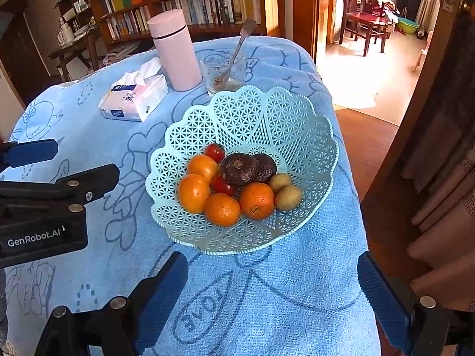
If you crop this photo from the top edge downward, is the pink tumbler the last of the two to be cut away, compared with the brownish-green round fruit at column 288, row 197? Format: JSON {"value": "no"}
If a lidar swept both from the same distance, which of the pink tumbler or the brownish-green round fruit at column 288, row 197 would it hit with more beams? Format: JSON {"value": "the pink tumbler"}
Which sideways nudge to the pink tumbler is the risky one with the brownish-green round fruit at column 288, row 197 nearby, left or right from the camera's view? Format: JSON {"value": "right"}
